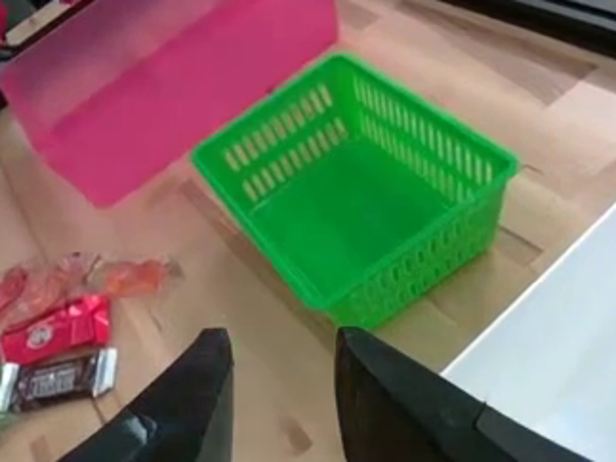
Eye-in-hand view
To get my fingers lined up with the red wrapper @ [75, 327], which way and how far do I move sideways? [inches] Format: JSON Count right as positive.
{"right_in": -4.4}
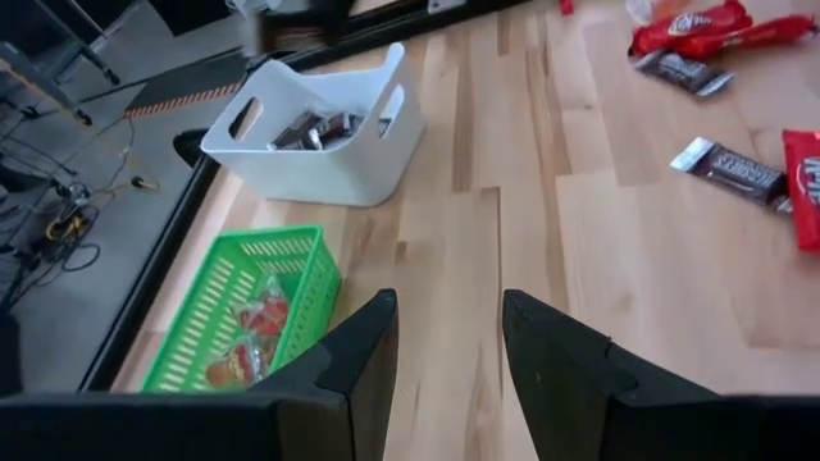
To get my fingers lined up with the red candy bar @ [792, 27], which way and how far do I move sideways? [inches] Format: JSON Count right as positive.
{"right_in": 10.6}
